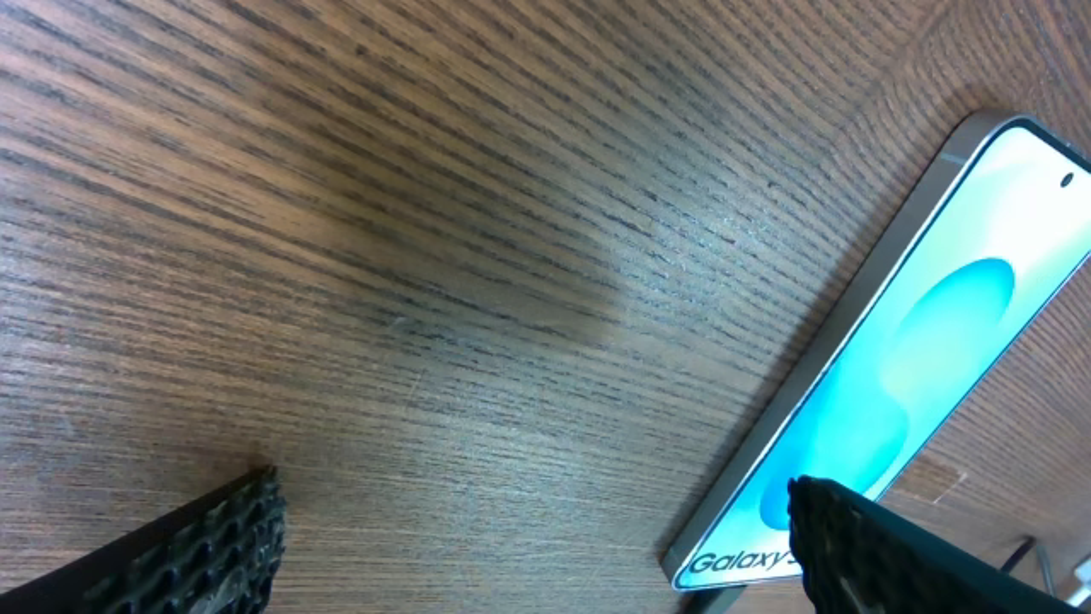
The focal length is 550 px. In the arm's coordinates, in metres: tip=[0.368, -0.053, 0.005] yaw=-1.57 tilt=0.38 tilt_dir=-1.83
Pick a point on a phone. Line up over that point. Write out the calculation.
Phone: pixel (982, 246)
Where the gripper would land: (507, 429)
Error right in the picture ≈ 0.114 m
Error up in the picture ≈ 0.026 m
Picture right, in the arm's axes = (cos(yaw), sin(yaw)) = (cos(-1.57), sin(-1.57)) = (0.001, -1.000)
Picture up, in the arm's axes = (-sin(yaw), cos(yaw)) = (1.000, 0.001)
Move = error right × picture right + error up × picture up = 0.114 × (0.001, -1.000) + 0.026 × (1.000, 0.001) = (0.026, -0.114) m
Target = tip + move = (0.368, -0.053) + (0.026, -0.114) = (0.394, -0.167) m
Distance to move = √(0.026² + (-0.114)²) = 0.117 m
Lined up to begin with (within 0.02 m)? 0.117 ≥ 0.02, so no
